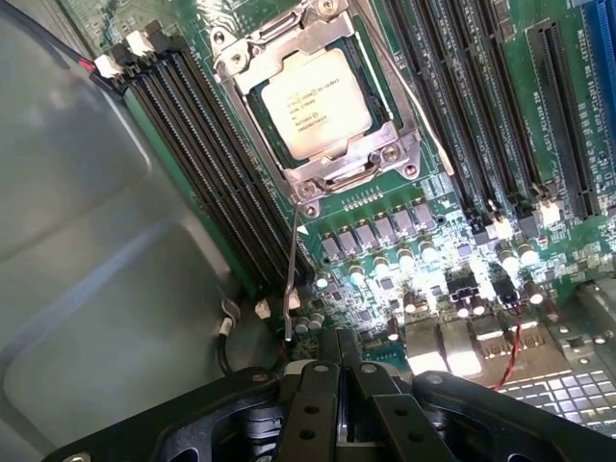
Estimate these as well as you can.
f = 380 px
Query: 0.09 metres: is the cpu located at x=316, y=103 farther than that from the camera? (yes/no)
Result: yes
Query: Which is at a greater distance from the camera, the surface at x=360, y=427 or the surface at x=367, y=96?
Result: the surface at x=367, y=96
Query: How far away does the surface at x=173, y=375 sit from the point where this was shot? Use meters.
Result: 0.174 metres
